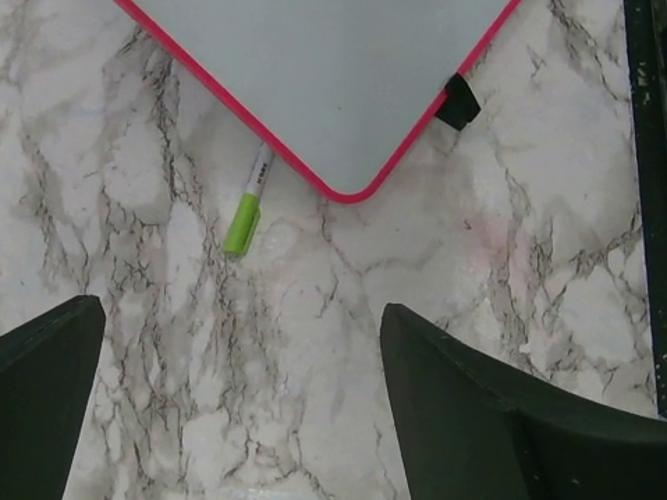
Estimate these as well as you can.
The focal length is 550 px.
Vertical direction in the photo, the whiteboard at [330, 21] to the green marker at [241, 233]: down.
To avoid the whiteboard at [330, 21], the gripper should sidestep left.
